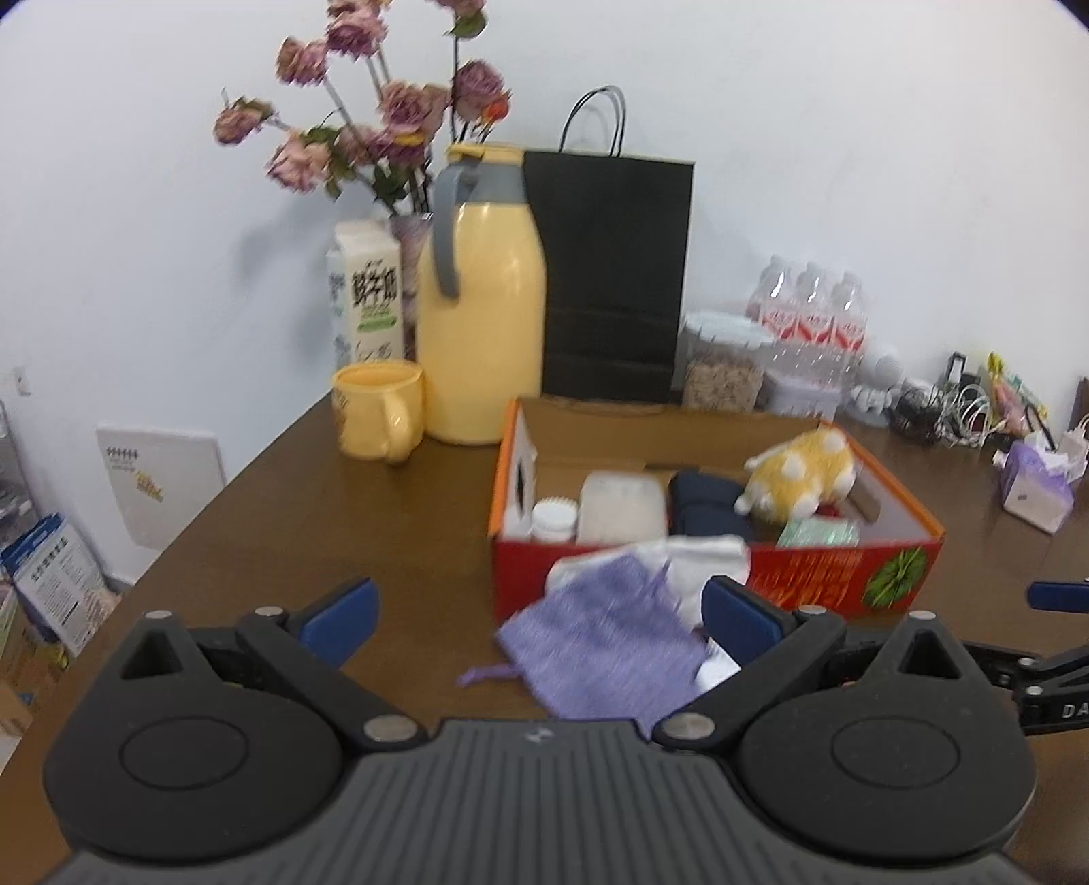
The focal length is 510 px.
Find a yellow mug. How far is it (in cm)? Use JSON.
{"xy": [378, 414], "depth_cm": 46.9}
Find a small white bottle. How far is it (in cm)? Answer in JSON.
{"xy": [554, 521], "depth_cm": 38.8}
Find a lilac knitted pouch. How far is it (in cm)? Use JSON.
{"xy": [598, 646], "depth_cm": 27.2}
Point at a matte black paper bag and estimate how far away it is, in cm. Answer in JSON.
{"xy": [612, 279], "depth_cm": 59.5}
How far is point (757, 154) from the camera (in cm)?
59.3
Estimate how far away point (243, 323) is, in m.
0.755
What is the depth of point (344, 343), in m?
0.579
